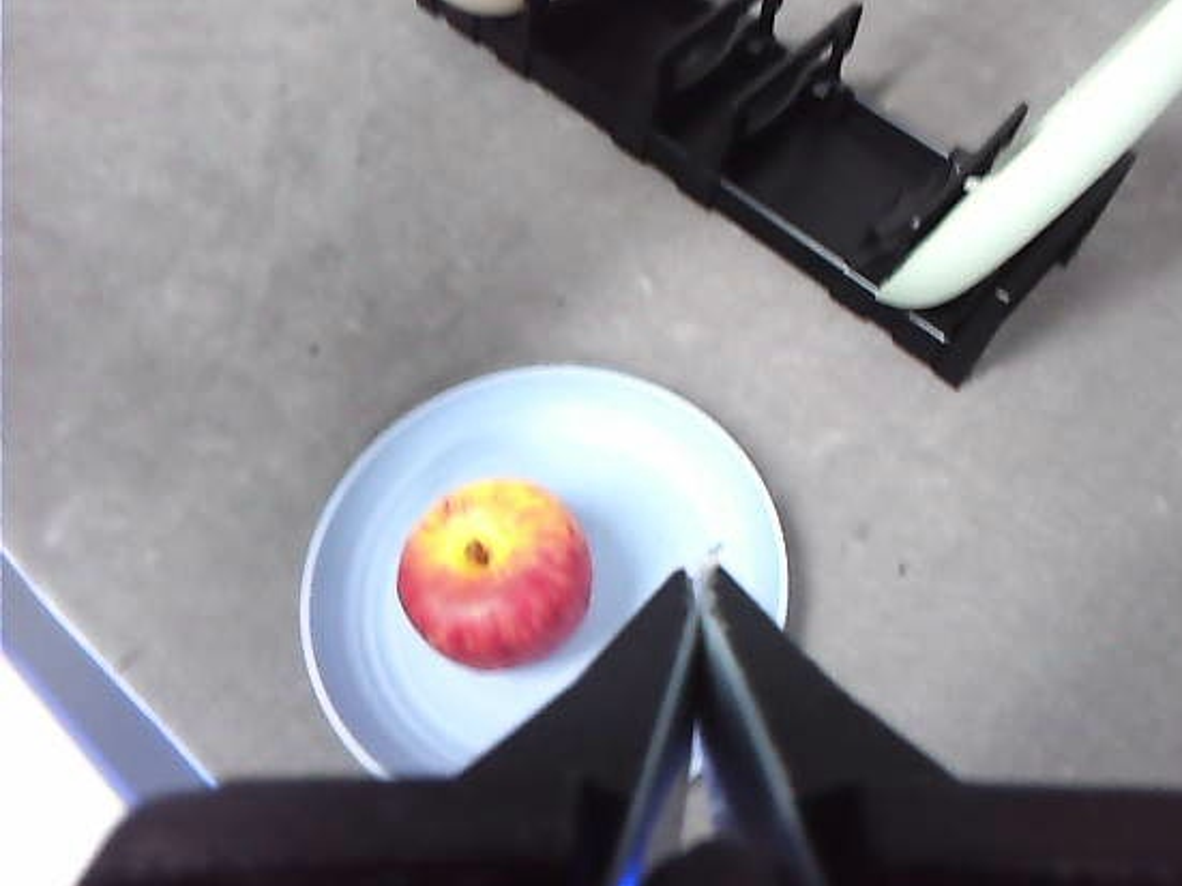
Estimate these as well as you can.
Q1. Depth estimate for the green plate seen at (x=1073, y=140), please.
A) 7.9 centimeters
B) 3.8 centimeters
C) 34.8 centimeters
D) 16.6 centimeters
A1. C

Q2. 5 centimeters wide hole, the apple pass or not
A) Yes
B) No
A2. B

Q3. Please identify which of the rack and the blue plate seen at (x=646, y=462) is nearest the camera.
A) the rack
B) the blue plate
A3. B

